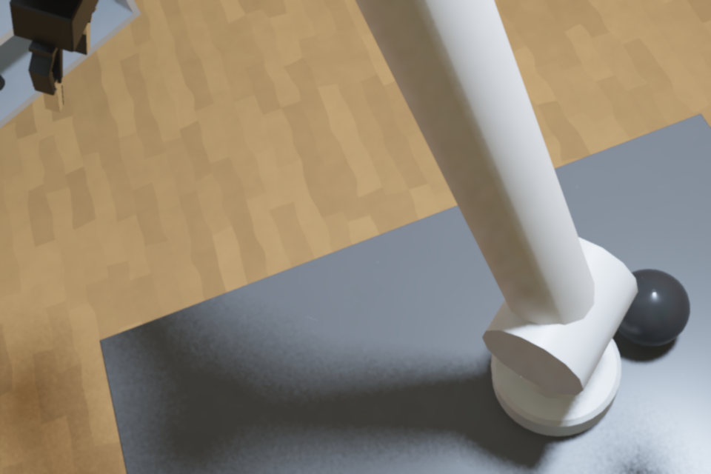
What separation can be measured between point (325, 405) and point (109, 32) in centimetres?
173.9

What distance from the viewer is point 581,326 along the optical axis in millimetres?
640

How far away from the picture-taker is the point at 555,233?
1.873ft

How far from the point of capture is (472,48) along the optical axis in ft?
1.474

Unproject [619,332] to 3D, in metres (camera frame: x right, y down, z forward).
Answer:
(0.229, 0.083, 0.788)

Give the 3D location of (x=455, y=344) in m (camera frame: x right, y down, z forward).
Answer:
(0.091, 0.098, 0.831)

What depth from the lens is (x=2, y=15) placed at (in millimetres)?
2122

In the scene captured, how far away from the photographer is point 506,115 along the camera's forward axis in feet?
1.601

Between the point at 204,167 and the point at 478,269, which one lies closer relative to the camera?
the point at 478,269

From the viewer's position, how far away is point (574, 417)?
2.450 ft

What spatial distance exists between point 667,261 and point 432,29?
0.490 meters

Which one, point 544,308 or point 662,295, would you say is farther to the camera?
point 662,295

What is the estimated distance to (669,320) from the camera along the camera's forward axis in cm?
75.2

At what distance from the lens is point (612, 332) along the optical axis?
664 millimetres

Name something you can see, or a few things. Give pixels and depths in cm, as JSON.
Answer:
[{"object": "ball", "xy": [655, 309], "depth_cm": 75.0}]

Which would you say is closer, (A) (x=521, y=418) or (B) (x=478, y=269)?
(A) (x=521, y=418)

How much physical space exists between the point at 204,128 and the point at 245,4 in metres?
0.385

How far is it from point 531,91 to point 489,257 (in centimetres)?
151.7
